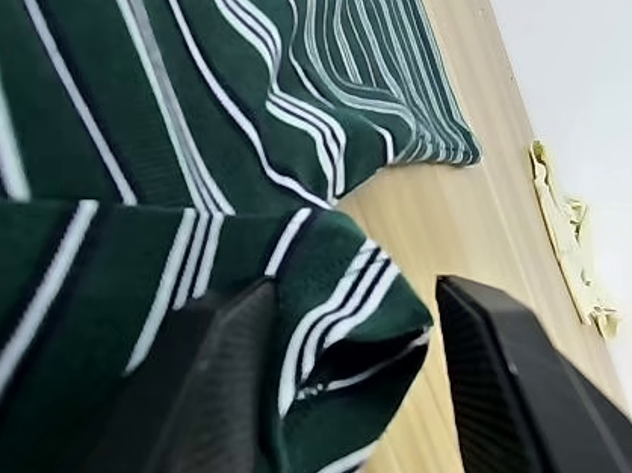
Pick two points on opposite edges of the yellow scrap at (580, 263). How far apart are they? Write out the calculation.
Actual size: about 25.1 cm
Edges: (543, 142), (604, 338)
Size in pixels = sqrt((604 - 543)^2 + (338 - 142)^2) = 205 px
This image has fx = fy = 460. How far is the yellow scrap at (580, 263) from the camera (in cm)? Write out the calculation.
Depth = focal length * actual size / size in pixels = 460 * 25.1 / 205 = 56.3 cm
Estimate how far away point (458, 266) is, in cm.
24.8
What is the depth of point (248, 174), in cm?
12.8
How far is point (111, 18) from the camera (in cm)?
10.5
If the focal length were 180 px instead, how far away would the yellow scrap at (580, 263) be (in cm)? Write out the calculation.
Depth = focal length * actual size / size in pixels = 180 * 25.1 / 205 = 22.0 cm
